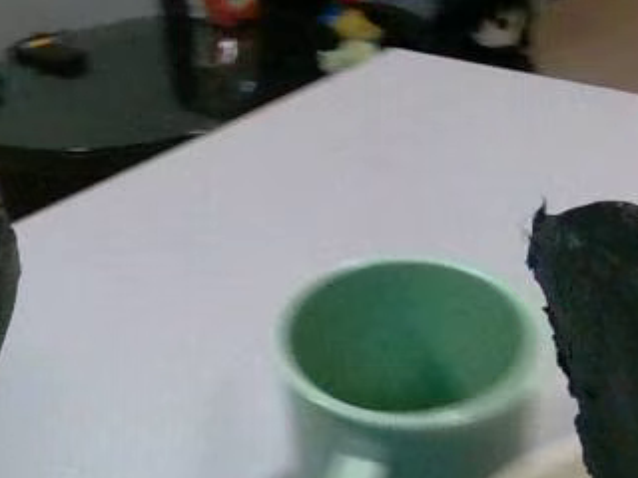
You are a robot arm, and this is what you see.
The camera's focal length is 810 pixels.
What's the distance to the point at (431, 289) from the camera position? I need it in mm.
278 mm
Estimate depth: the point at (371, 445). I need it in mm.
229 mm
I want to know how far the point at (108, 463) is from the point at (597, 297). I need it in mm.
268 mm
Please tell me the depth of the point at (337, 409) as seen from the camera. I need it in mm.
229 mm
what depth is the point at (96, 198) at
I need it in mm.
510 mm
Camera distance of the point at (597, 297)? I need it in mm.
91 mm
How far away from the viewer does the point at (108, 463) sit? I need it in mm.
320 mm
